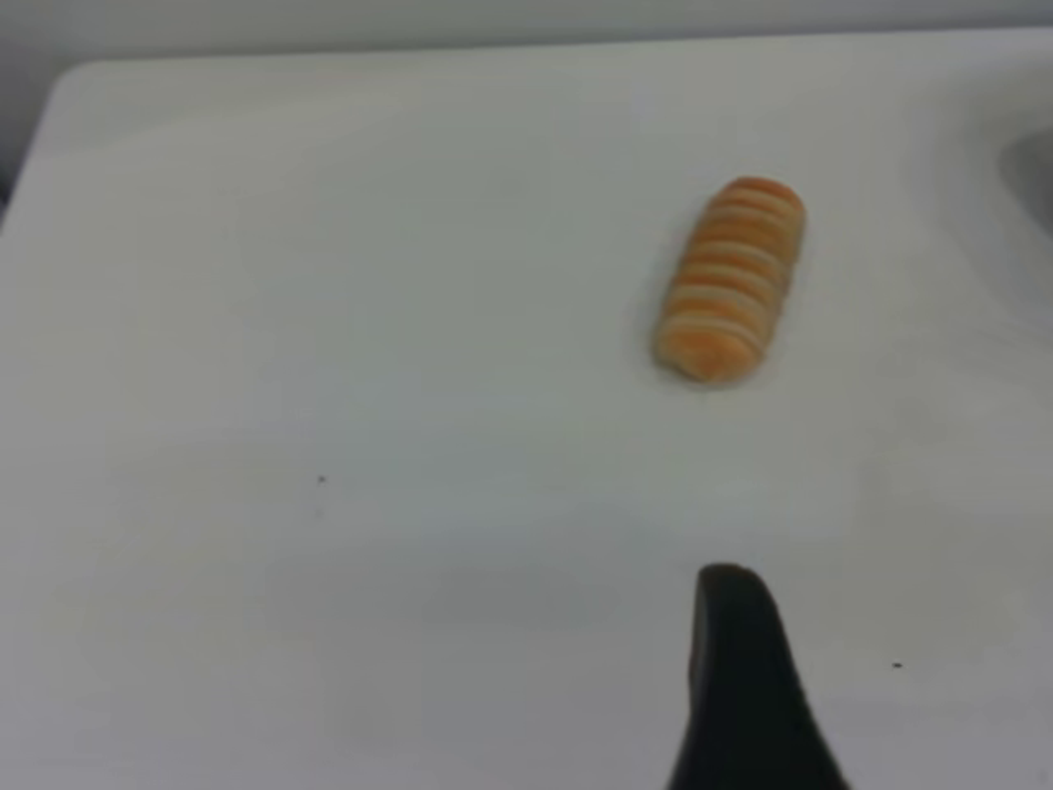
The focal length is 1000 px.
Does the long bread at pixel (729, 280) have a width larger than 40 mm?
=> yes
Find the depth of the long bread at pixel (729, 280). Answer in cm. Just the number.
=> 56.1
